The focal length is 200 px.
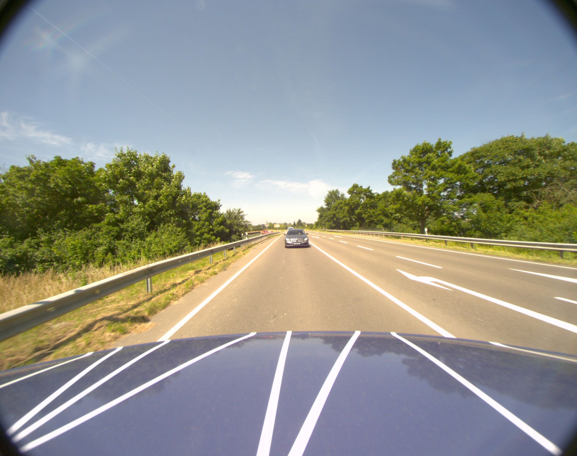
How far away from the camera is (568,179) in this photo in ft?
52.4

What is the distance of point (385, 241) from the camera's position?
1985 cm

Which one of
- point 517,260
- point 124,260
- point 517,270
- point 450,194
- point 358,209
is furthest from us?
point 358,209

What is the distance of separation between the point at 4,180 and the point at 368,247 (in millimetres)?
24312

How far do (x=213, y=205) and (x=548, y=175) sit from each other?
34401 millimetres

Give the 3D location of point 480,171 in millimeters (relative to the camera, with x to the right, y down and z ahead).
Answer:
(17962, -5558, 19064)

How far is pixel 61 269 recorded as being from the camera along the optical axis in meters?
10.2

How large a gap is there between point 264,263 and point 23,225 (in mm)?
13485

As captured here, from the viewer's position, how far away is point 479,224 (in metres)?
15.1

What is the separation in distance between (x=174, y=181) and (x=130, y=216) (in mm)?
4053

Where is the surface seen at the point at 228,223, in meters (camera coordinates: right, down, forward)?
(-9.45, -1.11, 31.53)

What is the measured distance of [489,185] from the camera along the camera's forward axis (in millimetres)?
17527

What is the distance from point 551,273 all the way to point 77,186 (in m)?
22.2

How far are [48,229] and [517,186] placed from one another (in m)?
32.0

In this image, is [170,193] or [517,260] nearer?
[517,260]

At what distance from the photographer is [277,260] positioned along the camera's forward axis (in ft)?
35.2

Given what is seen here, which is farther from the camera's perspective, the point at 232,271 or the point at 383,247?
the point at 383,247

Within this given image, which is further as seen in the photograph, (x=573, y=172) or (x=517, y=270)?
(x=573, y=172)

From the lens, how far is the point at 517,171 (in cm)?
1589

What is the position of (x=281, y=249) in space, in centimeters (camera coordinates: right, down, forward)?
(-62, 148, 1579)

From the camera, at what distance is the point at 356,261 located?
9.41 meters

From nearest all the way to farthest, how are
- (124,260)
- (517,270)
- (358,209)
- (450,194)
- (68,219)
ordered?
(517,270)
(124,260)
(68,219)
(450,194)
(358,209)

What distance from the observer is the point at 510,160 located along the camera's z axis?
20.3 meters
